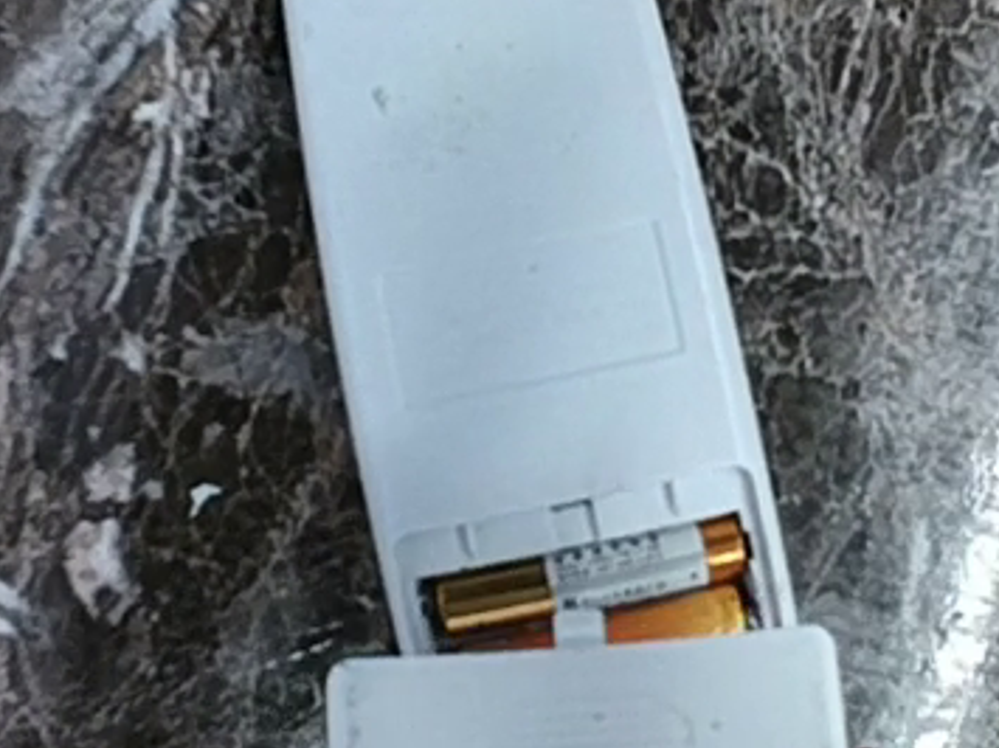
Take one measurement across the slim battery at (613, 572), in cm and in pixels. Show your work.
True size: about 4.3 cm
Opposite edges: (436, 610), (747, 545)
Apparent size = sqrt((747 - 436)^2 + (610 - 545)^2) = 318 px
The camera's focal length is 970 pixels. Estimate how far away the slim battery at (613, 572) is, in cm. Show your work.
Distance = focal length * true size / apparent size = 970 * 4.3 / 318 = 13.1 cm
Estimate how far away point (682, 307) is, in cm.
12.8
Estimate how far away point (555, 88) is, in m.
0.132
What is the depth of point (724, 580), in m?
0.127
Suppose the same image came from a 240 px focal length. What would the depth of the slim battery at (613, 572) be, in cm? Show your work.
Distance = focal length * true size / apparent size = 240 * 4.3 / 318 = 3.2 cm
